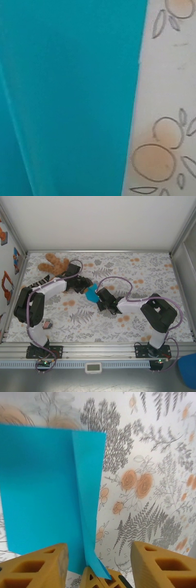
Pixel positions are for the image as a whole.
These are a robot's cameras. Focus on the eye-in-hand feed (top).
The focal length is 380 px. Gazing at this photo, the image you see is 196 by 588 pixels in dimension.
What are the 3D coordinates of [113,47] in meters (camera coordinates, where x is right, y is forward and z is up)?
(0.004, 0.119, 0.016)

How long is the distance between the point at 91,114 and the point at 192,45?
4.1 centimetres

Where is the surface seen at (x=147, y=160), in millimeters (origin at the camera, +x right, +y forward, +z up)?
(14, 117, -19)

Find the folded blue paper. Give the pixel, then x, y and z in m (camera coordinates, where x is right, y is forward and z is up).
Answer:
(16, 23), at (-0.025, 0.113, 0.022)

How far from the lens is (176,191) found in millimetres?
117

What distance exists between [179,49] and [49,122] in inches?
1.89

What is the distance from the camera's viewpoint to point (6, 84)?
0.109m

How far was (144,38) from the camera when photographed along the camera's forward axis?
0.124 metres

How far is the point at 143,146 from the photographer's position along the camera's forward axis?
0.385ft

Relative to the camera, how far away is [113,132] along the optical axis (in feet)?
0.374

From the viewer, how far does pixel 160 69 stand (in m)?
0.123

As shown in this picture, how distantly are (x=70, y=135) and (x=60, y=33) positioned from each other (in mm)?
31

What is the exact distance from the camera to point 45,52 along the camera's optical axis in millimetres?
113

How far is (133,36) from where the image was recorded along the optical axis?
0.399 ft
